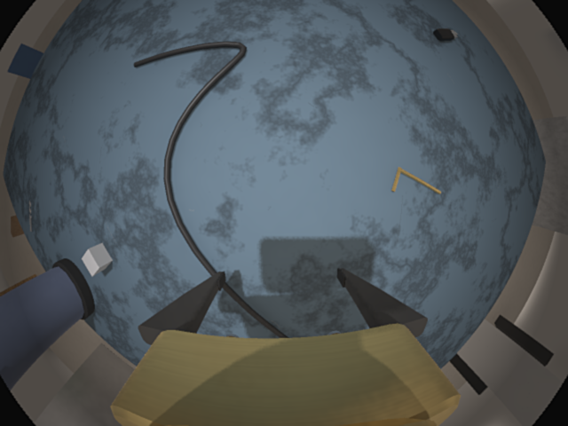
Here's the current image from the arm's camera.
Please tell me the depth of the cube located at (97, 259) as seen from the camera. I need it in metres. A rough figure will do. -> Looks like 0.14m.
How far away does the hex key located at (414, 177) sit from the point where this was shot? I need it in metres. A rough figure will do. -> 0.16m from the camera.
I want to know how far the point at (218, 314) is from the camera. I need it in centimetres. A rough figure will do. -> Maybe 17cm.
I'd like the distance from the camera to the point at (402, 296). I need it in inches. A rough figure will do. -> About 7in.
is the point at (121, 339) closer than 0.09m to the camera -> No.
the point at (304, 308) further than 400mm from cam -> No.
